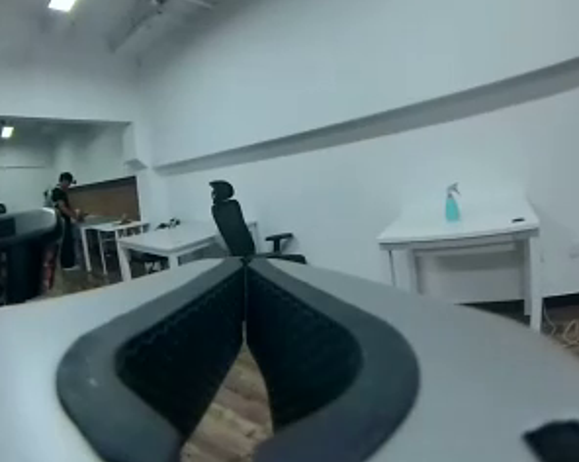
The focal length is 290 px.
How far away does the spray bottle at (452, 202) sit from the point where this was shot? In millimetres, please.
1641 mm.
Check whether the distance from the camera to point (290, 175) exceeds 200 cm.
Yes.
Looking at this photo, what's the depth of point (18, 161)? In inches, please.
165.7 in.
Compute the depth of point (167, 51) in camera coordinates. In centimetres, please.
290.9 cm.
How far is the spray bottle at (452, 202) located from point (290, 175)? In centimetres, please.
135.3 cm.
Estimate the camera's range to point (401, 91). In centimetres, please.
173.6 cm.
